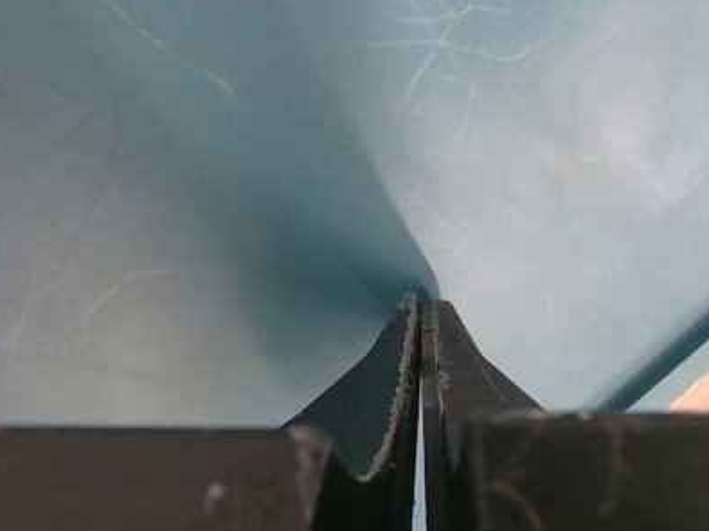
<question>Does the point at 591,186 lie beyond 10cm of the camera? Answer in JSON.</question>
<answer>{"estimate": true}</answer>
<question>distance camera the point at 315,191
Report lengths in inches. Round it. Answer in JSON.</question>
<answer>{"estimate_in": 5}</answer>
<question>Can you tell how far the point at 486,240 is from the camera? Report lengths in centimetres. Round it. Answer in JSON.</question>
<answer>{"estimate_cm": 15}</answer>
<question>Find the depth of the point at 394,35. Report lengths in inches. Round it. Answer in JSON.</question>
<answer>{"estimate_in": 5}</answer>
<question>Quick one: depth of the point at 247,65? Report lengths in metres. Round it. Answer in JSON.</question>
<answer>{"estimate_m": 0.13}</answer>
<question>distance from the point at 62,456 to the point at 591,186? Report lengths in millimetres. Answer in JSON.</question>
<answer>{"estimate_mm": 127}</answer>
